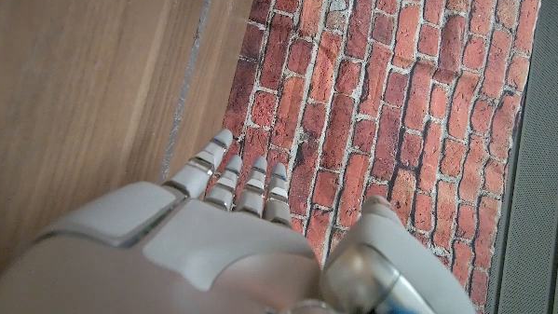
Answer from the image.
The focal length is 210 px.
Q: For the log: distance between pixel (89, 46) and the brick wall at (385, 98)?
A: 24 inches
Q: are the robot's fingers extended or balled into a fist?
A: extended, not in a fist
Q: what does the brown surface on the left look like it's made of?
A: wood, or a wood-look finish
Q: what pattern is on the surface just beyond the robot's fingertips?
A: It has a red brick pattern with pale mortar lines.
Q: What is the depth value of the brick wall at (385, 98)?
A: 23 inches
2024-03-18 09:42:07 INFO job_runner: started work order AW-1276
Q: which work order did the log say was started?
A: AW-1276
